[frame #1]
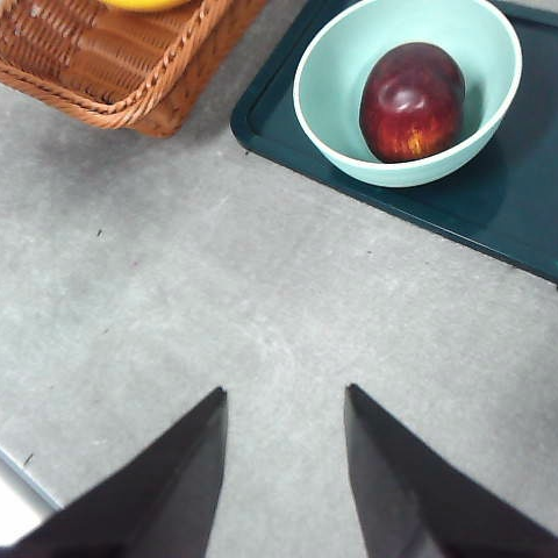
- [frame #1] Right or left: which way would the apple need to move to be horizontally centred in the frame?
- left
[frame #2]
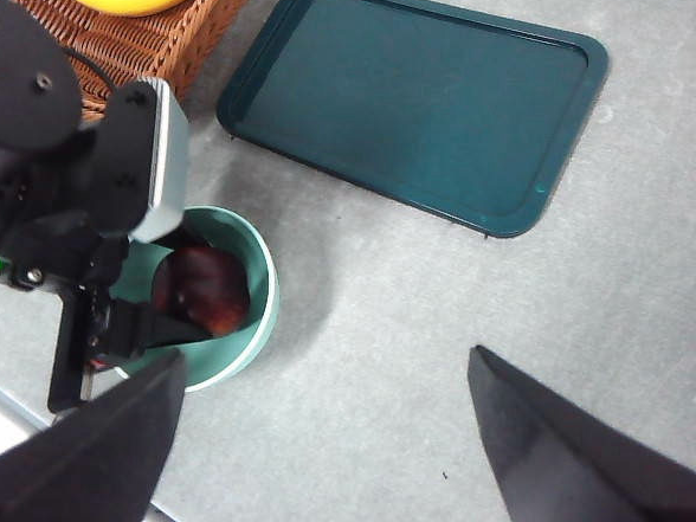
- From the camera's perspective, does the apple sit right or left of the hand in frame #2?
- left
